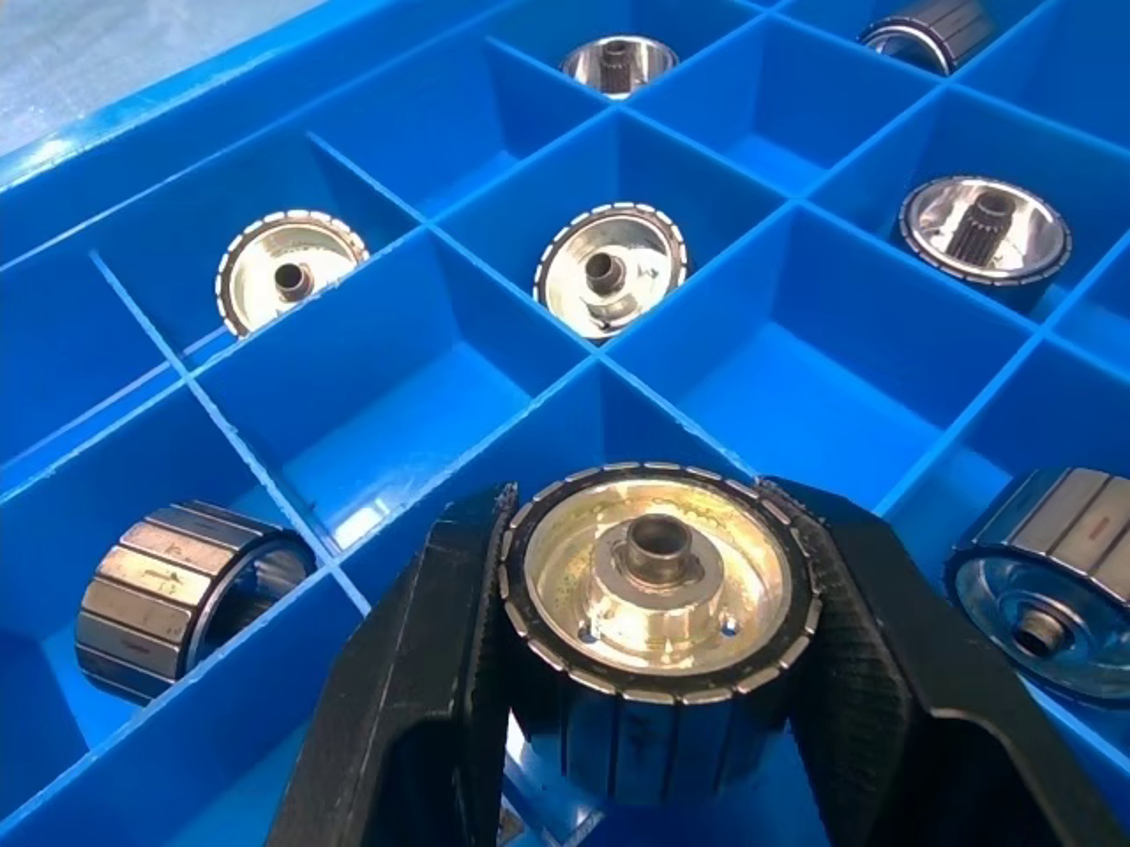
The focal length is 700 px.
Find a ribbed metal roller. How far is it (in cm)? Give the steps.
Location: (657, 570)
Edges: (647, 465), (680, 798)
Size in the image = √((680 - 647)² + (798 - 465)²) = 335 px
Real size ≈ 3.8 cm
Distance from the camera = focal length · real size / size in the image = 700 · 3.8 / 335 = 7.9 cm
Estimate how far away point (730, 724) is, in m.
0.070
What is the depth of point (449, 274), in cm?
15.5
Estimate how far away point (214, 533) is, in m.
0.117
